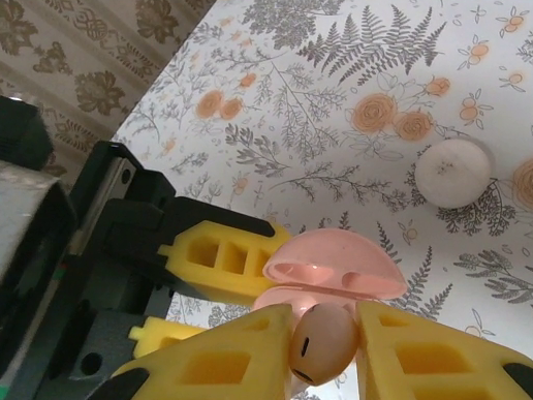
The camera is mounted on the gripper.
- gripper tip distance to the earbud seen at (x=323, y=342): 13 mm
